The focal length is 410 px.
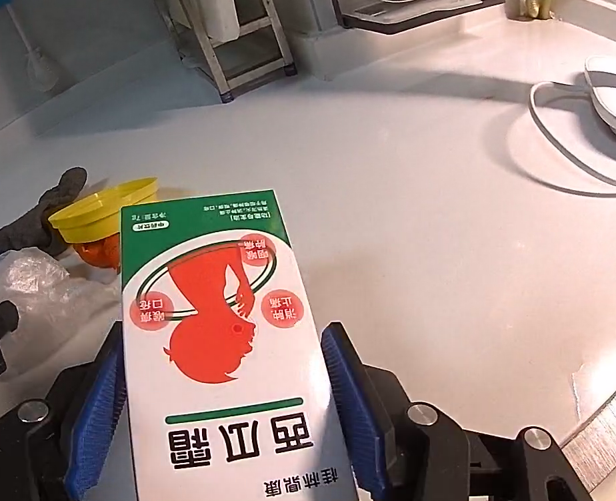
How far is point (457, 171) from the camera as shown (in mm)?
229

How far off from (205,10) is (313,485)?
1.080 ft

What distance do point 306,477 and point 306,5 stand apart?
356 mm

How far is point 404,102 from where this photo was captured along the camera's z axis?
0.970 feet

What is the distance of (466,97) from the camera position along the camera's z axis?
0.285m

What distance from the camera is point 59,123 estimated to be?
487 mm

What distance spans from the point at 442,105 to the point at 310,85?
12.7 centimetres

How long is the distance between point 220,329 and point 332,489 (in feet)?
0.165

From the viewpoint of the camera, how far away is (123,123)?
15.93 inches

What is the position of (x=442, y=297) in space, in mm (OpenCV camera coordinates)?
(60, 21, 174)

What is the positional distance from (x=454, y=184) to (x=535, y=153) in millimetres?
65

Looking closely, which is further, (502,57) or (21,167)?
(21,167)

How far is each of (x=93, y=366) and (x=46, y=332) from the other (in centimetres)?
13.8

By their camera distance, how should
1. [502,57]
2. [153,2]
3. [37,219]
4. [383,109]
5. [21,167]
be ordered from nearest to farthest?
[37,219] < [383,109] < [502,57] < [21,167] < [153,2]

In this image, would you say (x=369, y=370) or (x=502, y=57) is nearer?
(x=369, y=370)

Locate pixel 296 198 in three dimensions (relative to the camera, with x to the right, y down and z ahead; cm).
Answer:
(-0.7, -3.1, 24.3)

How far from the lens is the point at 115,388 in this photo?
9.1cm

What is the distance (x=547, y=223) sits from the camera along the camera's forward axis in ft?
0.613

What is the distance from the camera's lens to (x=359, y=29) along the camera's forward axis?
312 millimetres

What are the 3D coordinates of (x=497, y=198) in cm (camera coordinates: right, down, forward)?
(10.5, -2.7, 20.7)

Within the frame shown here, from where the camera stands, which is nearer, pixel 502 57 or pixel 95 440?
pixel 95 440

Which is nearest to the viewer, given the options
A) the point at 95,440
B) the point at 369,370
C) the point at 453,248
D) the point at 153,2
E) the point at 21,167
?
the point at 95,440

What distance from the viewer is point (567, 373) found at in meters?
0.135
